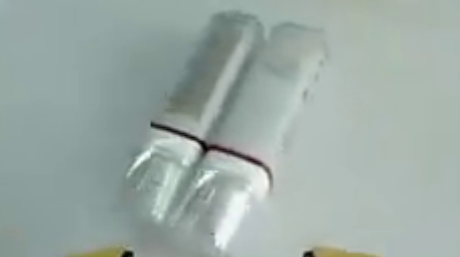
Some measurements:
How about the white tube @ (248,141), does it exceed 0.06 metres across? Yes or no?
No
